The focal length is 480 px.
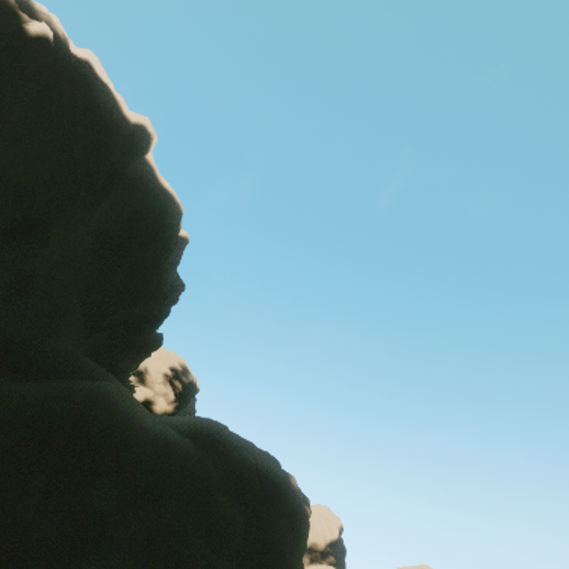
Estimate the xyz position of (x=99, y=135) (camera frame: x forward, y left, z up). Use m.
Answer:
(31.43, 12.18, 9.54)

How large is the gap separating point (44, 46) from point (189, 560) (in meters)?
27.3

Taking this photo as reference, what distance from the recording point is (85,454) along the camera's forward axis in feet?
76.0

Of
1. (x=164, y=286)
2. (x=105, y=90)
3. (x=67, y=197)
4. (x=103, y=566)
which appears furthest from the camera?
(x=164, y=286)

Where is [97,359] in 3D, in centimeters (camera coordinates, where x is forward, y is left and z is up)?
(3439, 1408, -566)

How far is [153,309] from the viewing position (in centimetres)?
3923

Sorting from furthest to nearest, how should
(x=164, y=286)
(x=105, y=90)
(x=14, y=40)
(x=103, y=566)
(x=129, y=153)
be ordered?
(x=164, y=286)
(x=129, y=153)
(x=105, y=90)
(x=14, y=40)
(x=103, y=566)

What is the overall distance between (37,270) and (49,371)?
621cm

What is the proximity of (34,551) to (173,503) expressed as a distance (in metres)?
6.91

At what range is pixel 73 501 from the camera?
22351mm

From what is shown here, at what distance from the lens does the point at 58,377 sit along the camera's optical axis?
27.4m

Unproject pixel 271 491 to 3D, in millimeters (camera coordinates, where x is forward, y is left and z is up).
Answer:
(28416, 855, -12665)

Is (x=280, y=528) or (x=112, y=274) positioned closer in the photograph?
(x=280, y=528)

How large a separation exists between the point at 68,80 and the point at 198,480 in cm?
2416

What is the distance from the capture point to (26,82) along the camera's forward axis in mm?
25042

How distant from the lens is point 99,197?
33105mm

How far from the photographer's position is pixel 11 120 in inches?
980

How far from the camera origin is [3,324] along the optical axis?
1042 inches

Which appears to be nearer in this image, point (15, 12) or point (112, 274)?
point (15, 12)

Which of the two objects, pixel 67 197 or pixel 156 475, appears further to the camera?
pixel 67 197

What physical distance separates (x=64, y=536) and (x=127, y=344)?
1744 cm

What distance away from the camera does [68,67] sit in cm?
2855

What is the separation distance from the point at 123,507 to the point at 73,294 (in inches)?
547
